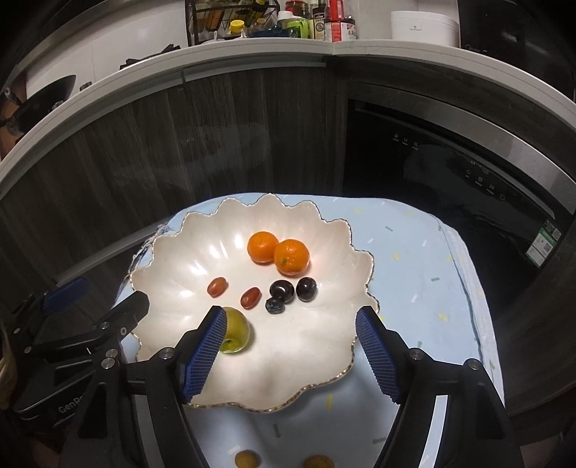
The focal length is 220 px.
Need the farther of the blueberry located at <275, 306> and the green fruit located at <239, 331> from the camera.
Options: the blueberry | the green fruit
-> the blueberry
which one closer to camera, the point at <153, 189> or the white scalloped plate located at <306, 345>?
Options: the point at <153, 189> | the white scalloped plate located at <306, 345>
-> the white scalloped plate located at <306, 345>
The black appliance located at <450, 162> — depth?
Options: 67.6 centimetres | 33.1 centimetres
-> 33.1 centimetres
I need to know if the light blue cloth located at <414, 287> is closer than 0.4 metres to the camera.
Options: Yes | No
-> Yes
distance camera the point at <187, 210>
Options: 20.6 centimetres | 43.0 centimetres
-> 43.0 centimetres
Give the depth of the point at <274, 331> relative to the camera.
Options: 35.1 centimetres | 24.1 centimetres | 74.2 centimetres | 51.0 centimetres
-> 24.1 centimetres
